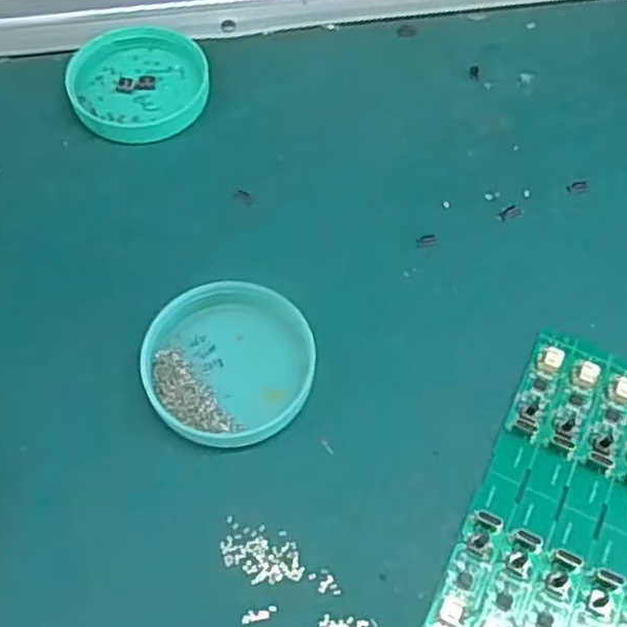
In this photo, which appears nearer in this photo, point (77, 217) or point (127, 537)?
point (127, 537)

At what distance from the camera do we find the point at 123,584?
254 mm

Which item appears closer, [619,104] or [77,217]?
[77,217]

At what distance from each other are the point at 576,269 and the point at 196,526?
192 millimetres

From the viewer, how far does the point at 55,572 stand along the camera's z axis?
0.26 metres

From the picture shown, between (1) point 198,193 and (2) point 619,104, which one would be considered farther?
(2) point 619,104

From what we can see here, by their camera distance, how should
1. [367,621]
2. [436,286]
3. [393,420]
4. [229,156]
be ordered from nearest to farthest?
1. [367,621]
2. [393,420]
3. [436,286]
4. [229,156]

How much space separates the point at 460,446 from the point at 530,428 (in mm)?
28

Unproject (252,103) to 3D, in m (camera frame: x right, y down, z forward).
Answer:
(-0.030, -0.102, 0.365)

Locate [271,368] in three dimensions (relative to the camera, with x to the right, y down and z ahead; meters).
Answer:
(-0.017, 0.022, 0.295)

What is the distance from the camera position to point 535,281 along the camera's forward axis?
12.60 inches

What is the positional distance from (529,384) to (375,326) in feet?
0.21

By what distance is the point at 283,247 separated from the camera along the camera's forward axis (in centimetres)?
32.3

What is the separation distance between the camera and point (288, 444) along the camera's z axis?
279mm

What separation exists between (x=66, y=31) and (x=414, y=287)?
235 mm

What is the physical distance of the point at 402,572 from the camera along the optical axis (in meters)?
0.26

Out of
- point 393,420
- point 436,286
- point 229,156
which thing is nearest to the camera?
point 393,420

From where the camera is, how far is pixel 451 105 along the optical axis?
0.37 metres

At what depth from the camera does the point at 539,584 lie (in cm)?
25.5

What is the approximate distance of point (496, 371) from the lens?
0.971ft

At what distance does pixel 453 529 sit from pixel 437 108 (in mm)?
206

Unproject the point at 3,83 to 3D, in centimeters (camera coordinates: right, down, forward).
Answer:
(-15.7, -11.7, 37.6)

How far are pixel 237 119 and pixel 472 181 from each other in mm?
116
